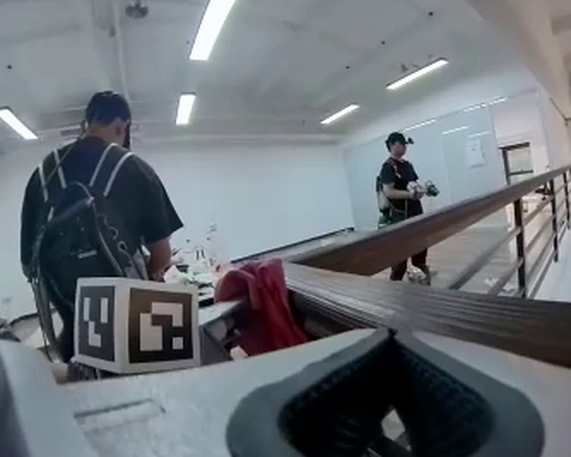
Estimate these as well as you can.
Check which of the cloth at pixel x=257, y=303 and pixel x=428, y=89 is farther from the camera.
Pixel x=428, y=89
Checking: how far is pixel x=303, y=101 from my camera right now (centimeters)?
Approx. 611.0 cm
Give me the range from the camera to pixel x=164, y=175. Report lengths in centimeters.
Approx. 560.7 cm
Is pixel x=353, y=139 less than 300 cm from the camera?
No
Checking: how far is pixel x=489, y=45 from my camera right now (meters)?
Approx. 2.880 m
